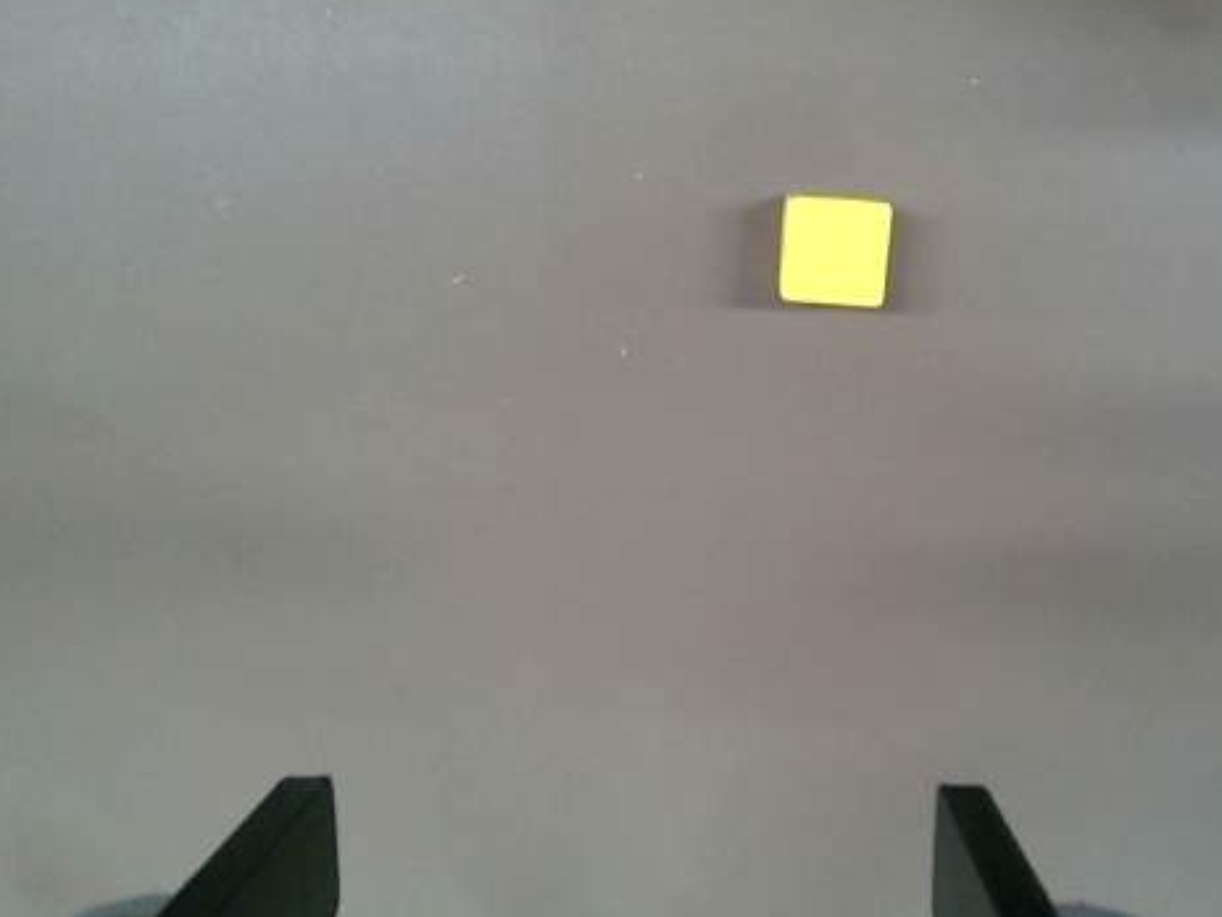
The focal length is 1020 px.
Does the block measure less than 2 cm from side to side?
No
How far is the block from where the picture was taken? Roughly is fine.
~49 cm
